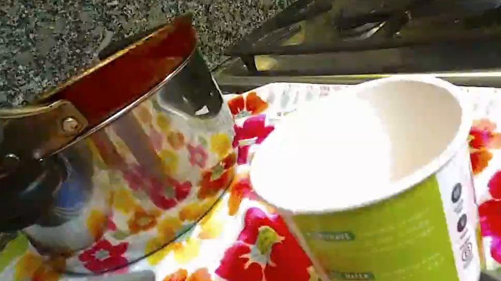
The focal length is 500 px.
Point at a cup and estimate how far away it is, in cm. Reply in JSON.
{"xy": [367, 171], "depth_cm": 22.7}
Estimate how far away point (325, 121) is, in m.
0.224
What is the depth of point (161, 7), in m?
0.631
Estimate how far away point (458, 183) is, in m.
0.167
